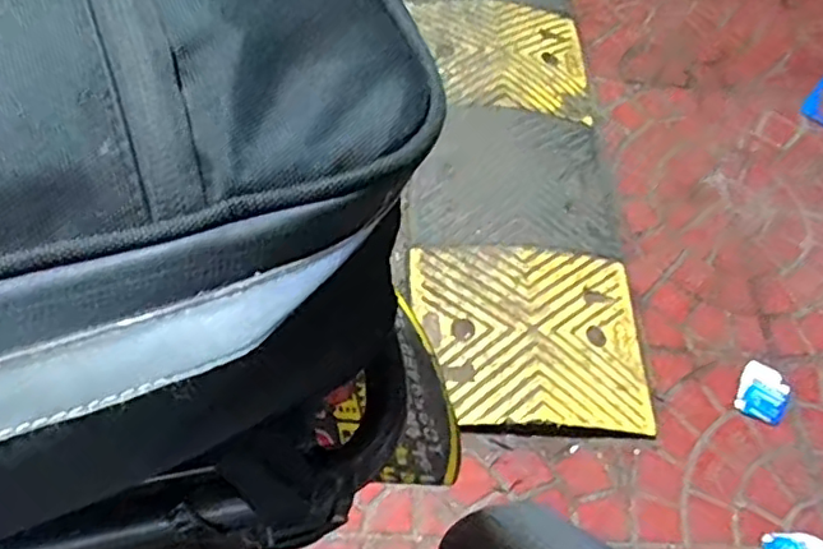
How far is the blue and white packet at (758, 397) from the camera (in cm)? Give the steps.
Edges: (738, 383), (789, 403)
True span ≈ 7.1 cm
Span in the image = √((789 - 738)² + (403 - 383)²) = 55 px
Focal length ≈ 730 px
Depth = focal length × true span / span in the image = 730 × 7.1 / 55 = 94.2 cm
